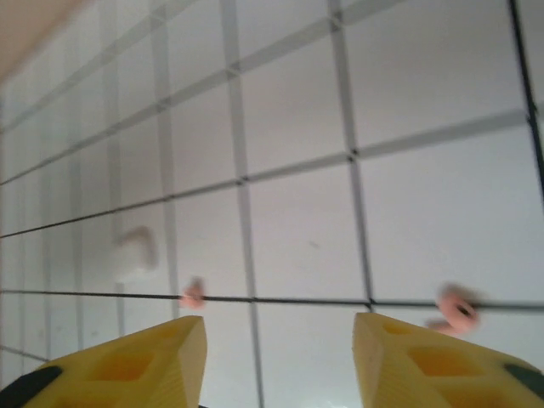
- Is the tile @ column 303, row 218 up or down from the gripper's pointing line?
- The gripper should go down.
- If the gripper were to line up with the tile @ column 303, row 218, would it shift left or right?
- It's right for the tile @ column 303, row 218.
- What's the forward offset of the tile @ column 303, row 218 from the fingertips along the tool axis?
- That'd be 15.5 cm.
